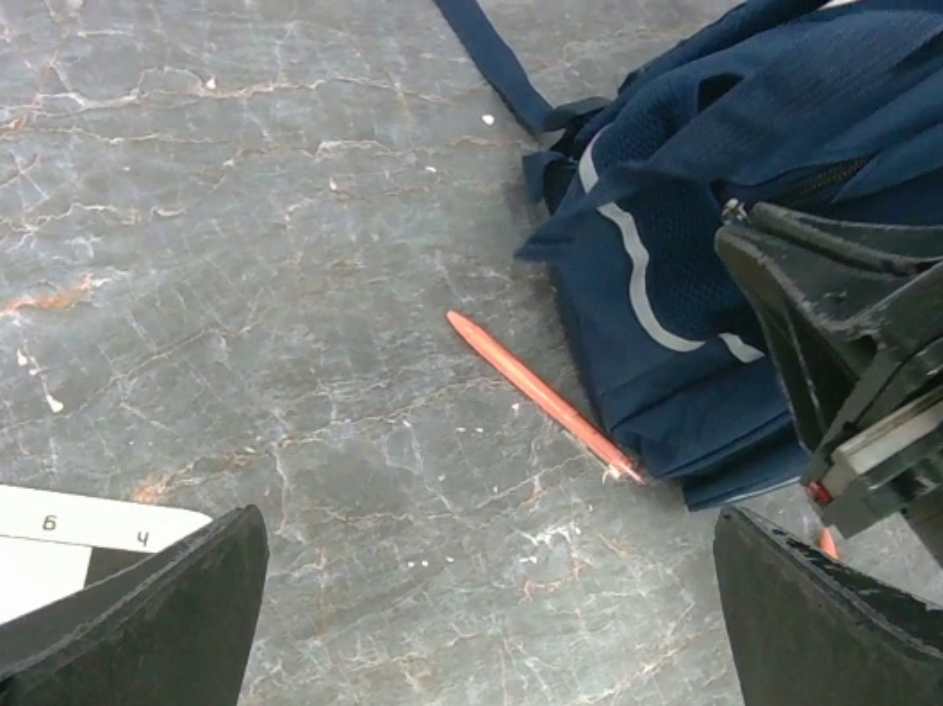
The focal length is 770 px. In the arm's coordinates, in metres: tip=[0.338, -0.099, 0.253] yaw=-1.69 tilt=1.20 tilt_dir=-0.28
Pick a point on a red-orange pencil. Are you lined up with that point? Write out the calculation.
Red-orange pencil: at (475, 334)
Spot straight below the gripper: (303, 603)
Error right in the image ~ 0.081 m
Error up in the image ~ 0.145 m
Image right, in the arm's axes = (cos(yaw), sin(yaw)) = (cos(-1.69), sin(-1.69)) = (-0.119, -0.993)
Image up, in the arm's axes = (-sin(yaw), cos(yaw)) = (0.993, -0.119)
Move = error right * image right + error up * image up = 0.081 * (-0.119, -0.993) + 0.145 * (0.993, -0.119) = (0.134, -0.098) m
Target = tip + move = (0.338, -0.099) + (0.134, -0.098) = (0.472, -0.197) m
Length of the move = sqrt(0.134**2 + (-0.098)**2) = 0.166 m
Lined up (within 0.02 m)? 0.166 >= 0.02, so no
